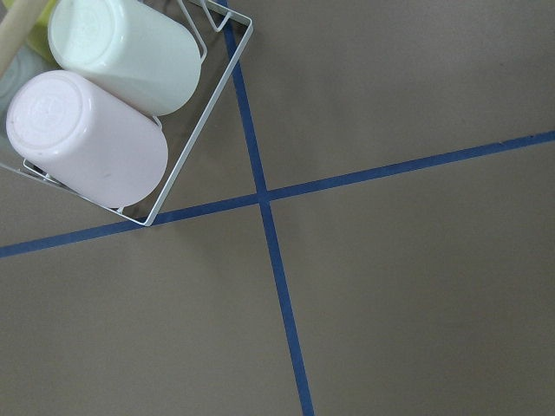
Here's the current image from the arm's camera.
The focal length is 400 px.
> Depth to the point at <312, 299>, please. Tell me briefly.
Somewhere near 37.1 cm.
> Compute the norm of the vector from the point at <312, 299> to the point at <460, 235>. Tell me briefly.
About 15.1 cm.
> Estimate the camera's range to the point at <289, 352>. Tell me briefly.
36.5 cm or so.
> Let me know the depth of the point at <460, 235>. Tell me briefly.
Approximately 37.7 cm.
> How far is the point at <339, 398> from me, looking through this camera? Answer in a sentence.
The point at <339, 398> sits about 35.9 cm away.
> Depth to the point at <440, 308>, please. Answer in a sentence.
Its depth is about 36.8 cm.
